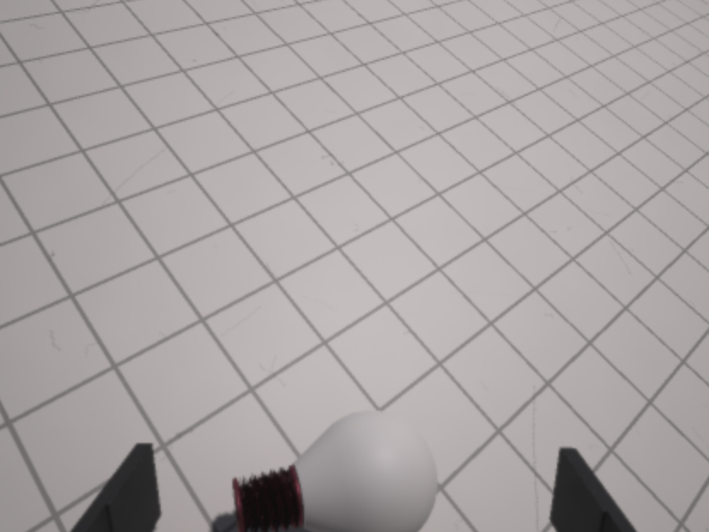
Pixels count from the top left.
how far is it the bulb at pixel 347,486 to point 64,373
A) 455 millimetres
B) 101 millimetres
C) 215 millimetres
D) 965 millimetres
B
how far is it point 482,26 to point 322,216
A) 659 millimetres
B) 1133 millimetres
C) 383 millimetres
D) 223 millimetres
D
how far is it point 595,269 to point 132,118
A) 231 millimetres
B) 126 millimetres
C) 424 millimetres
A
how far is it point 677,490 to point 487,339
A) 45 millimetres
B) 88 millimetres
B
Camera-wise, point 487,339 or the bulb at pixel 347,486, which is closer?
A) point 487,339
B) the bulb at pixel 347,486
B
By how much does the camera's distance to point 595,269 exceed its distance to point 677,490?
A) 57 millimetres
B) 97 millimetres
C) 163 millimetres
A
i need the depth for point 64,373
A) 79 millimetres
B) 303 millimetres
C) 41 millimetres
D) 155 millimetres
D
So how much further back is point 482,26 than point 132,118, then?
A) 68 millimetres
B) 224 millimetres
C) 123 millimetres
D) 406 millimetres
C
